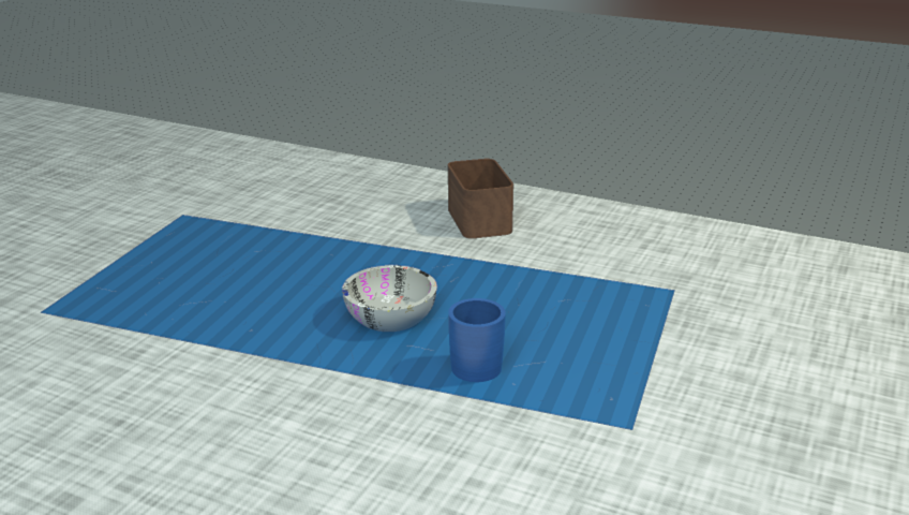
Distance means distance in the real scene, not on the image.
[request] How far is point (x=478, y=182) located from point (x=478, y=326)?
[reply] 31.9 centimetres
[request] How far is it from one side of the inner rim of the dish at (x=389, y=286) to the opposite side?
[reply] 6.6 centimetres
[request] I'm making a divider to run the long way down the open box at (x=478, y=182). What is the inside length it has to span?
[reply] 7.3 centimetres
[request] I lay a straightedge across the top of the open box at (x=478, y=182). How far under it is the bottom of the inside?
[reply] 4.6 centimetres
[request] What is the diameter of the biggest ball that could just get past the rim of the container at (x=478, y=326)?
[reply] 3.4 centimetres
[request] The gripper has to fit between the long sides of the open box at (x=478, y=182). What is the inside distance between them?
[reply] 4.5 centimetres
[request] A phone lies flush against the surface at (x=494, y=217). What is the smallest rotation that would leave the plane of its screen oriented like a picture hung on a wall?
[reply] 0 degrees
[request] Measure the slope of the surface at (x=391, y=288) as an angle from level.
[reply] 60 degrees
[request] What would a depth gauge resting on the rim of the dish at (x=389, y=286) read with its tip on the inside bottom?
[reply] 2.2 centimetres
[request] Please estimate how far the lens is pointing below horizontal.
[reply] 27 degrees
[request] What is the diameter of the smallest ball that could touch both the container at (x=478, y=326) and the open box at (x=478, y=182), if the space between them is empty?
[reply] 19.9 centimetres
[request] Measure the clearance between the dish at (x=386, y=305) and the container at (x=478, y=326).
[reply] 4.5 centimetres
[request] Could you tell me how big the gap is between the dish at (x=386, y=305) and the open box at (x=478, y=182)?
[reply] 12.0 centimetres
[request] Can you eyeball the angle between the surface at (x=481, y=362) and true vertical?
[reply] 3 degrees
